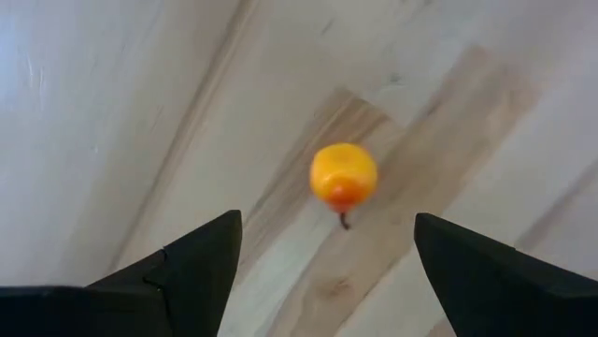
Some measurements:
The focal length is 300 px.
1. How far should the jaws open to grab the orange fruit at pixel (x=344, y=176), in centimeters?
3.0 centimeters
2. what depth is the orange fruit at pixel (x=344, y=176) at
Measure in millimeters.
126 millimeters
